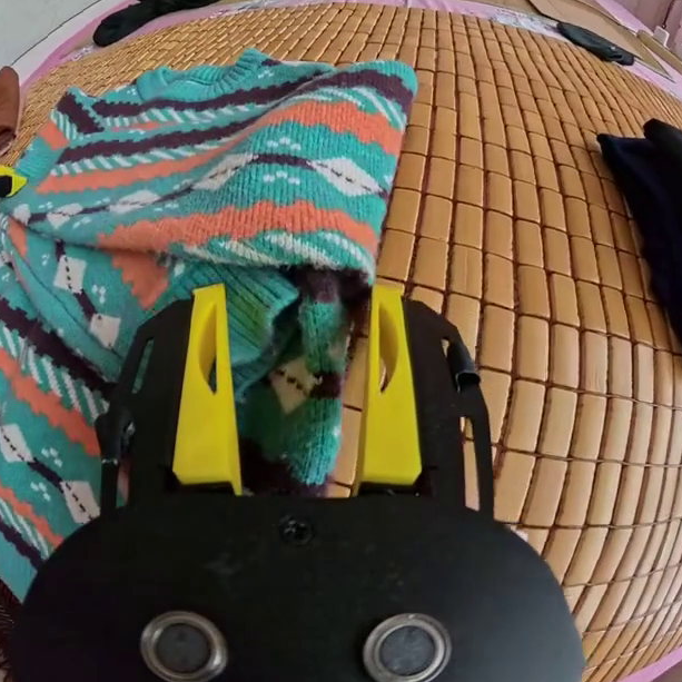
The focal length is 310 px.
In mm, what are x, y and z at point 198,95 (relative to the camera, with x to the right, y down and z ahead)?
(-164, -286, 267)

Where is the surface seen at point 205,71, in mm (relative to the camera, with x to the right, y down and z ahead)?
(-169, -343, 278)

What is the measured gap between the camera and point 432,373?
88mm

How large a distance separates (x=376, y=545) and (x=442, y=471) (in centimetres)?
2.5

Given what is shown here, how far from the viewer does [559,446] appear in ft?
0.60

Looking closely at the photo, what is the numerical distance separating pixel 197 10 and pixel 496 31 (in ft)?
2.60

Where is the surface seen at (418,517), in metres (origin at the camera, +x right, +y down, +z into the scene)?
(0.015, 0.033, 0.054)

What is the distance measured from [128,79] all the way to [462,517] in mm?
758

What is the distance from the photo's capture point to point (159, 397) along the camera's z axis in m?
0.07

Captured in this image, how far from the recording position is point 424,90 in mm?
286

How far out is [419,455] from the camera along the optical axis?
71mm

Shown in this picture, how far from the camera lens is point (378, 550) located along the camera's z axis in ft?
0.16

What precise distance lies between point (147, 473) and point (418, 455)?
0.200 ft

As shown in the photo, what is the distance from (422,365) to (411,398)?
0.01 metres

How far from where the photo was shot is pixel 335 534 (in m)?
0.05

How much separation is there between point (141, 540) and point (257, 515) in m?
0.02

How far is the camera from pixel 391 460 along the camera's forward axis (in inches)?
2.73

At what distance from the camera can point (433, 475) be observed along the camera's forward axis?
0.219ft
